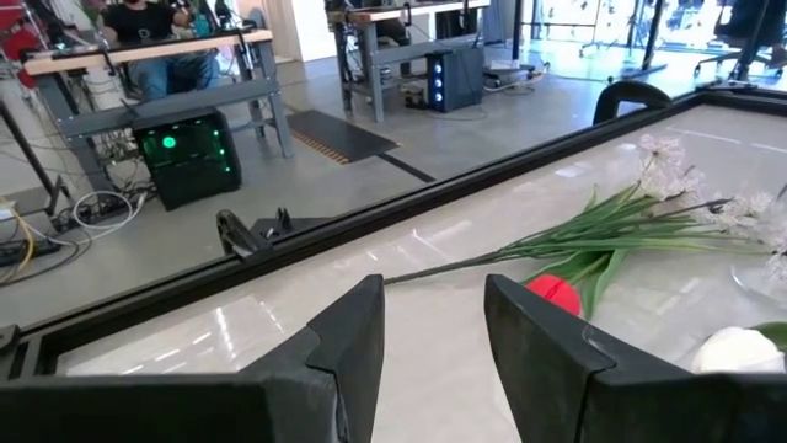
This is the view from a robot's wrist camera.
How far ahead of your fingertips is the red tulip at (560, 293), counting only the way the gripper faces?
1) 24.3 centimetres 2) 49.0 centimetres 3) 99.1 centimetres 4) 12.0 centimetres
4) 12.0 centimetres
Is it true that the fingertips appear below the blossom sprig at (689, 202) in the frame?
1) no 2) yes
2) yes
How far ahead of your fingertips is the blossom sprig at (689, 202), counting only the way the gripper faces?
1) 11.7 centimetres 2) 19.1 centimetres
2) 19.1 centimetres
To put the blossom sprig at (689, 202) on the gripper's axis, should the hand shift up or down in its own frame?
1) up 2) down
2) down
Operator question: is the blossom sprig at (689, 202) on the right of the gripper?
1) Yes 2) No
1) Yes
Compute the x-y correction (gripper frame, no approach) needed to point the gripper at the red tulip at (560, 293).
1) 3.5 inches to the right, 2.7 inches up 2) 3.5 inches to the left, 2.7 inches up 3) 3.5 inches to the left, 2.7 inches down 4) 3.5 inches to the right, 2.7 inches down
4) 3.5 inches to the right, 2.7 inches down
